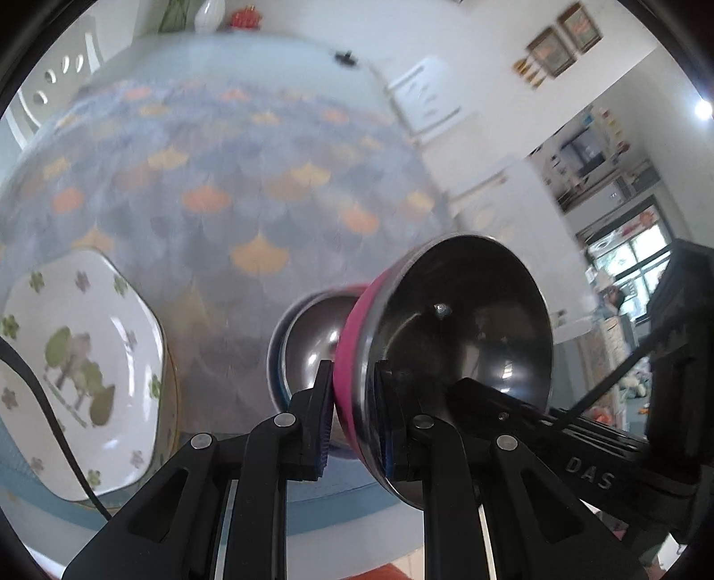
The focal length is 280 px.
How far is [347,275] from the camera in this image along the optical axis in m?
0.305

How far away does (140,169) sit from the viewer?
228 mm

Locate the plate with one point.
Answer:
[76,365]

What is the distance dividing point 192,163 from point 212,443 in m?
0.329

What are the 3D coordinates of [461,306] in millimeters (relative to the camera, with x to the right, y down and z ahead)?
(62, 5, 152)

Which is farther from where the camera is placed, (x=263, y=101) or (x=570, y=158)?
(x=570, y=158)

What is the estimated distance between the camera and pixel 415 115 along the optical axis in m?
0.642

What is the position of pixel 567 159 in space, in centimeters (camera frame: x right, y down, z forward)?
(309.1, -201.0, 269.1)

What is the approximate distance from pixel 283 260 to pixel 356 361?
205 millimetres

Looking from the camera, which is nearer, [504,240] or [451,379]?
[451,379]

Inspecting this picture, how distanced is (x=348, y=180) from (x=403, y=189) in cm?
10.5

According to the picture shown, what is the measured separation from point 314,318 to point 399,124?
576 millimetres

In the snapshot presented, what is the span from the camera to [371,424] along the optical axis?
0.087 metres

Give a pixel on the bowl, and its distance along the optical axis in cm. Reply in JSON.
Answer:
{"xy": [446, 339], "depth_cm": 15.7}

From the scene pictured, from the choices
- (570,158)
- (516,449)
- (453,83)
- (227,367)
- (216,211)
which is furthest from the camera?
(570,158)

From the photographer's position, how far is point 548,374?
0.130 metres

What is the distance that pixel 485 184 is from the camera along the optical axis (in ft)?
1.577

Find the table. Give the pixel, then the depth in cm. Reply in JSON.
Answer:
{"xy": [223, 187], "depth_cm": 27.3}

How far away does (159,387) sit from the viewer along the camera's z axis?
0.141m

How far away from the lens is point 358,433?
0.086m
